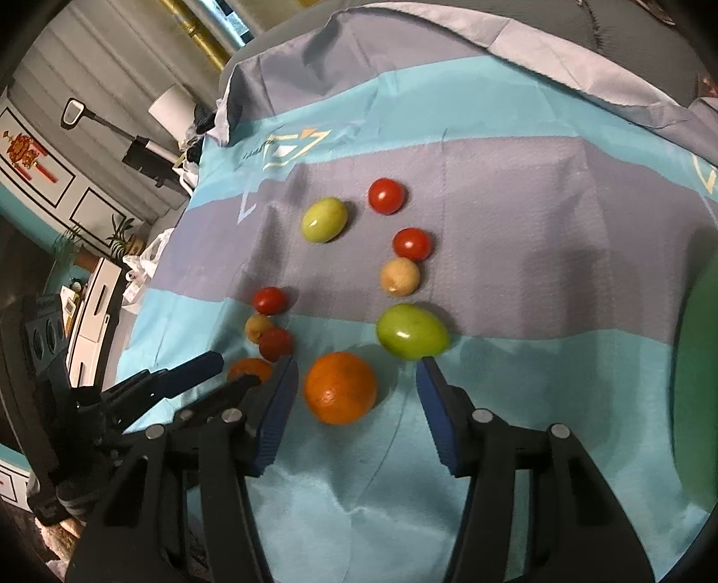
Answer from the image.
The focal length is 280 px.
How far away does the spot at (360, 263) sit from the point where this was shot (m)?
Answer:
Close to 0.224 m.
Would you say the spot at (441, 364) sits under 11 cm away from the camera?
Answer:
No.
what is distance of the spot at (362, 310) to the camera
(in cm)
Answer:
Close to 20.5 cm.
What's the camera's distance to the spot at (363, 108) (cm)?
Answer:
Around 33.8 cm.
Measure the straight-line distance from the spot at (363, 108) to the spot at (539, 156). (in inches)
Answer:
Around 10.8 in, point to point.
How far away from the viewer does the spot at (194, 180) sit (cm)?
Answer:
Close to 56.3 cm.
